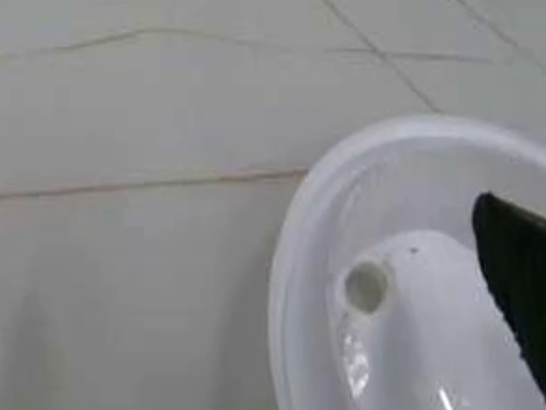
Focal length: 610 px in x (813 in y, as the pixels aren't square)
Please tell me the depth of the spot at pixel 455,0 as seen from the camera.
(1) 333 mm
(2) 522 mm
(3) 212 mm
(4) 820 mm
(3)
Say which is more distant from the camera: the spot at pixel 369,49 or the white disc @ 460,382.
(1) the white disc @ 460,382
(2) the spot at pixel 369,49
(2)
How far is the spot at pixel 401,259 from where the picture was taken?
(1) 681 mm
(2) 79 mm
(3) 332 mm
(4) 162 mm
(4)
